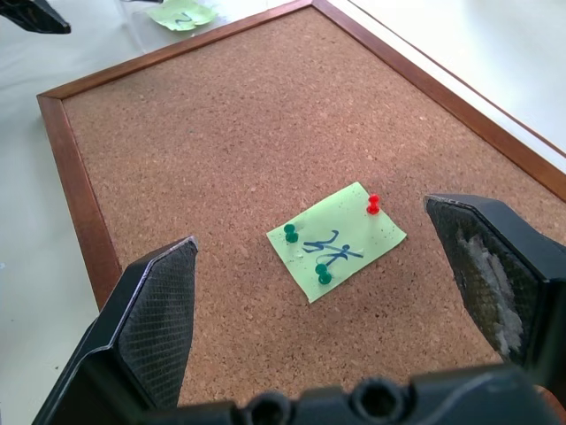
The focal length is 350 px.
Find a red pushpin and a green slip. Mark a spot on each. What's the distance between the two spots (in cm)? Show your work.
Red pushpin: at (372, 204), depth ≈ 23.1 cm
Green slip: at (182, 13), depth ≈ 37.5 cm
Difference across the image ≈ 26.9 cm
Depth difference = 37.5 - 23.1 = 14.4 cm
Total distance = √(difference across the image² + depth difference²) = √(26.9² + 14.4²) = 30.5 cm
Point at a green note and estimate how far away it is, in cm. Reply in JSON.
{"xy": [336, 250], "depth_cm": 21.7}
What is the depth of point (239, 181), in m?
0.25
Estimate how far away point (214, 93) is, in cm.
29.9
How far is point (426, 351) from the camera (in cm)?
18.5
